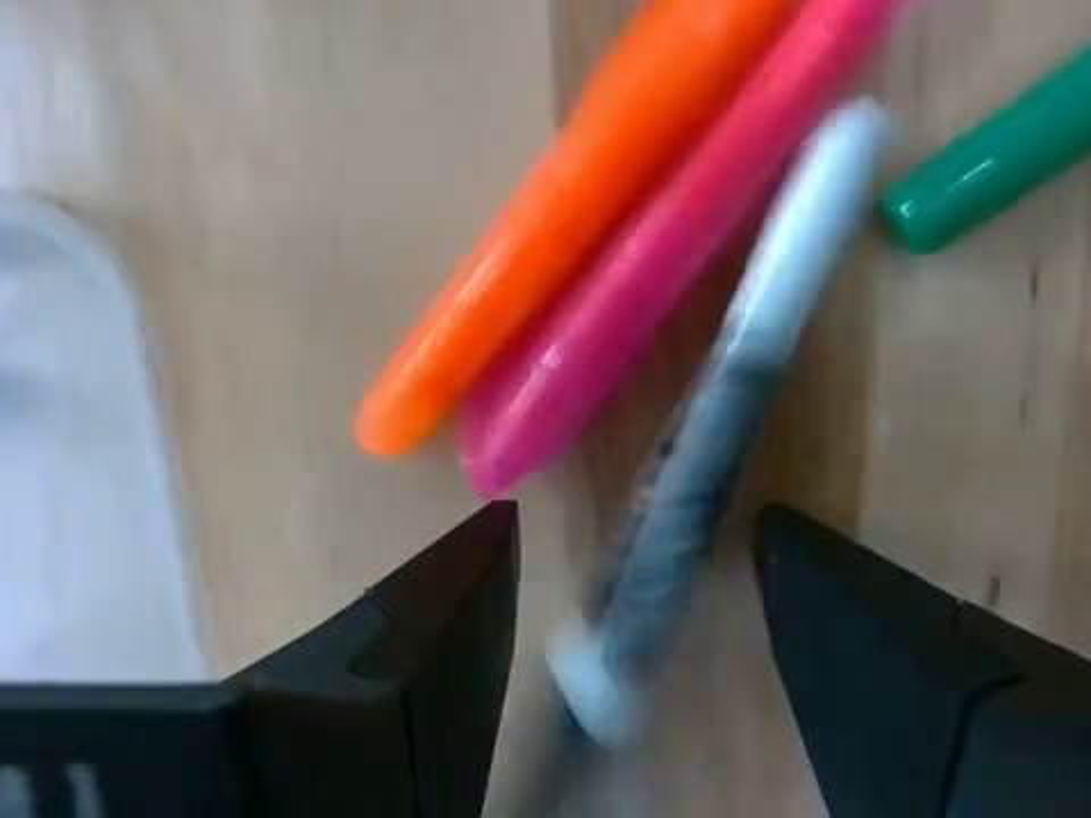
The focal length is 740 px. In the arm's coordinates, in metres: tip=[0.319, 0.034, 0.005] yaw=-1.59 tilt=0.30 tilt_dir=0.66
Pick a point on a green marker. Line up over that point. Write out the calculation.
Green marker: pixel (1085, 103)
Spot straight below the gripper: (655, 545)
Gap right in the image ≈ 0.051 m
Gap up in the image ≈ 0.058 m
Image right, in the arm's axes = (cos(yaw), sin(yaw)) = (cos(-1.59), sin(-1.59)) = (-0.019, -1.000)
Image up, in the arm's axes = (-sin(yaw), cos(yaw)) = (1.000, -0.019)
Move = gap right · image right + gap up · image up = 0.051 · (-0.019, -1.000) + 0.058 · (1.000, -0.019) = (0.057, -0.052) m
Goal = tip + move = (0.319, 0.034) + (0.057, -0.052) = (0.376, -0.018) m
Length of the move = √(0.057² + (-0.052)²) = 0.077 m
Lined up to begin with (within 0.02 m)? 0.077 ≥ 0.02, so no
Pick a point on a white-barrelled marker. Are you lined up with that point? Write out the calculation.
White-barrelled marker: pixel (730, 389)
Spot straight below the gripper: (655, 545)
Gap right in the image ≈ 0.012 m
Gap up in the image ≈ 0.024 m
Image right, in the arm's axes = (cos(yaw), sin(yaw)) = (cos(-1.59), sin(-1.59)) = (-0.019, -1.000)
Image up, in the arm's axes = (-sin(yaw), cos(yaw)) = (1.000, -0.019)
Move = gap right · image right + gap up · image up = 0.012 · (-0.019, -1.000) + 0.024 · (1.000, -0.019) = (0.024, -0.012) m
Goal = tip + move = (0.319, 0.034) + (0.024, -0.012) = (0.343, 0.022) m
Length of the move = √(0.024² + (-0.012)²) = 0.027 m
Lined up (within 0.02 m)? 0.027 ≥ 0.02, so no
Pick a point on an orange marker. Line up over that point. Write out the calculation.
Orange marker: pixel (562, 205)
Spot straight below the gripper: (655, 545)
Gap right in the image ≈ -0.011 m
Gap up in the image ≈ 0.049 m
Image right, in the arm's axes = (cos(yaw), sin(yaw)) = (cos(-1.59), sin(-1.59)) = (-0.019, -1.000)
Image up, in the arm's axes = (-sin(yaw), cos(yaw)) = (1.000, -0.019)
Move = gap right · image right + gap up · image up = -0.011 · (-0.019, -1.000) + 0.049 · (1.000, -0.019) = (0.049, 0.010) m
Goal = tip + move = (0.319, 0.034) + (0.049, 0.010) = (0.368, 0.044) m
Length of the move = √(0.049² + 0.010²) = 0.050 m
Lined up to begin with (within 0.02 m)? 0.050 ≥ 0.02, so no
